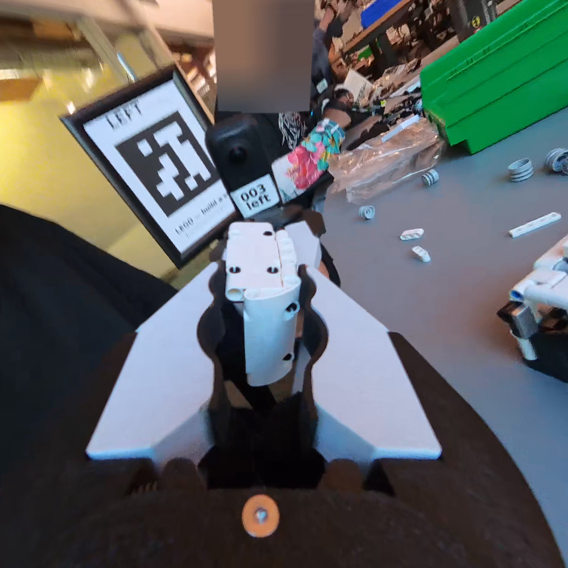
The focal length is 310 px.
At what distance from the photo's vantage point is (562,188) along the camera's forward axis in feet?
0.94

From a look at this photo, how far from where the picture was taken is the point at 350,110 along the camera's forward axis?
3.621 ft

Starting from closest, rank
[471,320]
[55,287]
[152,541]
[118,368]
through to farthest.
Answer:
[152,541] → [118,368] → [471,320] → [55,287]

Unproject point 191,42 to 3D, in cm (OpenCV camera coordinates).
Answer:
(-134.9, -342.0, 460.2)

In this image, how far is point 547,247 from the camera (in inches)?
9.62

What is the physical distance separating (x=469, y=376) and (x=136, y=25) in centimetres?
428.1

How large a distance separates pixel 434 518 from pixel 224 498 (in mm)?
35

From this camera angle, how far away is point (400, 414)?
7.0 centimetres

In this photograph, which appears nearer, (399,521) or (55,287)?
(399,521)

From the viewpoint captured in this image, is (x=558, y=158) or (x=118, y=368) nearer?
(x=118, y=368)

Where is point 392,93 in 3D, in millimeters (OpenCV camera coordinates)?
(407, -720, 1274)

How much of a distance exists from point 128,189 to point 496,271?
56.9 cm

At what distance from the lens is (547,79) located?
0.38 meters

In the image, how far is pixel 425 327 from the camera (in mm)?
248

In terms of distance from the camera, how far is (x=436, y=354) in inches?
8.75

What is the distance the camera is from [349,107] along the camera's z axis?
109.5 cm

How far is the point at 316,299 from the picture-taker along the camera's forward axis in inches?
4.26

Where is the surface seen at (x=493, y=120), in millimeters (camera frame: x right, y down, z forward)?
(252, -195, 408)

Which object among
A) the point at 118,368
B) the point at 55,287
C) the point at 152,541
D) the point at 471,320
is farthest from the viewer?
the point at 55,287

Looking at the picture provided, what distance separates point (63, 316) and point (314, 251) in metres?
0.25

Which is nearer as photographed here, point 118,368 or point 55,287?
point 118,368

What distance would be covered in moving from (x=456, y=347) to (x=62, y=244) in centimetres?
39.5

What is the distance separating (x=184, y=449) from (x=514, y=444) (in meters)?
0.17
